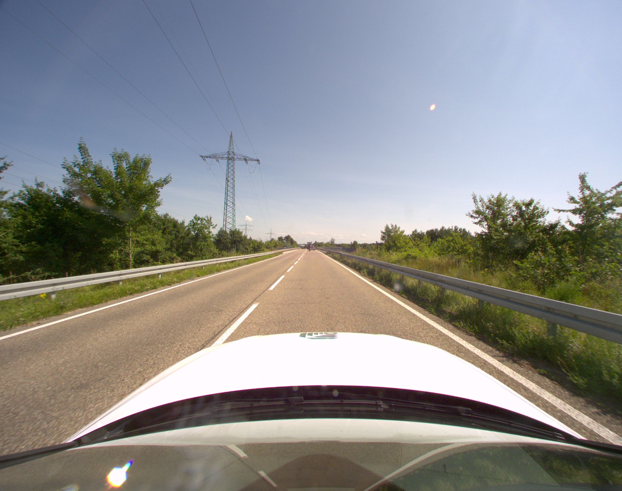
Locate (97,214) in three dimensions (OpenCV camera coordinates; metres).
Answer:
(-12.47, -1.65, 13.35)

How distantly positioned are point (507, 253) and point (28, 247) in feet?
81.4

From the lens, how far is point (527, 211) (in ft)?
35.5

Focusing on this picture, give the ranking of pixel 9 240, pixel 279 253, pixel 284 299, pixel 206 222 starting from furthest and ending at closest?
pixel 279 253 > pixel 206 222 > pixel 9 240 > pixel 284 299

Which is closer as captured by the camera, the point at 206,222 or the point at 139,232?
the point at 139,232

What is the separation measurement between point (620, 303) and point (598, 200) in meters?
6.09

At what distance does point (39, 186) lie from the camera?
45.0ft

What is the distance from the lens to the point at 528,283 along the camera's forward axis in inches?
281

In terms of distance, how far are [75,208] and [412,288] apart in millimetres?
20012

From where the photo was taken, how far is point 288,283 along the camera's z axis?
984 cm

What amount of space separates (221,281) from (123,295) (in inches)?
150

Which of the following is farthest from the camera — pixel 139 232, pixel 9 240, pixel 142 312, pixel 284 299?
pixel 139 232

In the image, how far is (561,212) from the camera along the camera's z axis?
10533 millimetres

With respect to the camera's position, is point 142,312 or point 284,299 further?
point 284,299

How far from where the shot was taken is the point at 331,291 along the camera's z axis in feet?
25.5

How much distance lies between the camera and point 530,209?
10.8m

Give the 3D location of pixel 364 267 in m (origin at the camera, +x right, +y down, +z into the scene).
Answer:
(2.71, 1.28, 12.94)

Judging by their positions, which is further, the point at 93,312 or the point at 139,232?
the point at 139,232

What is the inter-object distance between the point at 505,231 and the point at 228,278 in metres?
13.5

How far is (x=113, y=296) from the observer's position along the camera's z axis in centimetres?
680

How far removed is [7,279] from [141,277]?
949 centimetres

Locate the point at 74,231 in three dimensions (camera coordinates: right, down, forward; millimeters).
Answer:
(-14387, -758, 13878)

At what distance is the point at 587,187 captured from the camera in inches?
369
